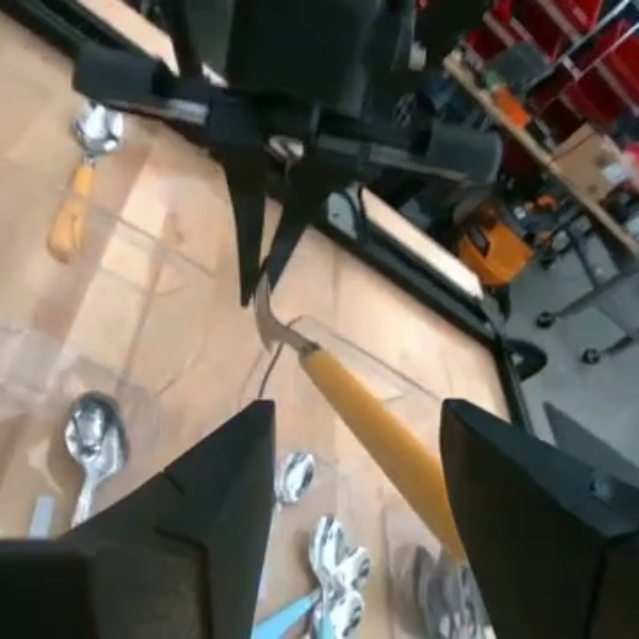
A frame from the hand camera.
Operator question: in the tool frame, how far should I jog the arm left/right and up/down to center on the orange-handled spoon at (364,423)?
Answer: Move 1 cm to the right and 3 cm down.
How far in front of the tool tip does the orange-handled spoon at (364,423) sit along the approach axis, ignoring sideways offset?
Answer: 5 cm in the pointing direction.
